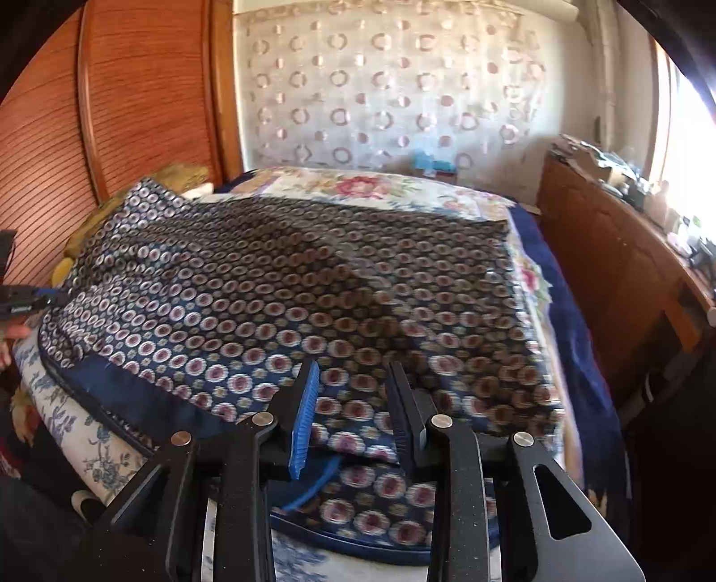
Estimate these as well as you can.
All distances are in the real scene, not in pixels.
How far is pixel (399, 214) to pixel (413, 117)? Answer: 1.811 m
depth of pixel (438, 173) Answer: 1.664 m
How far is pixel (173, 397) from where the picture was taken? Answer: 0.147 m
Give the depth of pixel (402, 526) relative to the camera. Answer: 0.101 m
